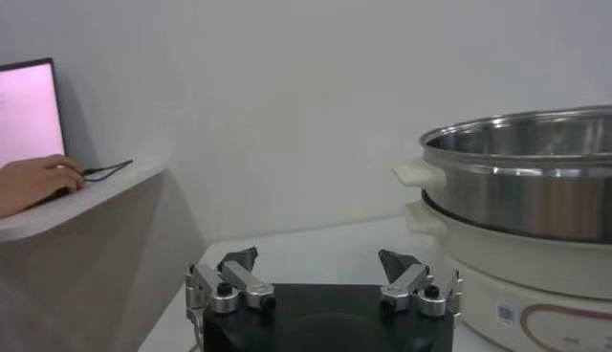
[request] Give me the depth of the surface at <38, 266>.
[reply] 78.3 cm
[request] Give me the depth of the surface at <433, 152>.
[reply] 35.5 cm
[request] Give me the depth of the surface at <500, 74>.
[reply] 63.2 cm
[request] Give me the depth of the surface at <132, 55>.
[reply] 65.1 cm
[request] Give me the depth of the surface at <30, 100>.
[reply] 64.9 cm
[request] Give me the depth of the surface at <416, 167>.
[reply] 38.2 cm
